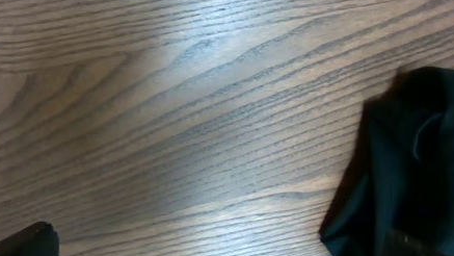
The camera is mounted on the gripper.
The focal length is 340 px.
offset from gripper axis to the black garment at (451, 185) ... Right 15.8 centimetres and down 6.6 centimetres.
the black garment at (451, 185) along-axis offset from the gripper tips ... 11.5 centimetres.
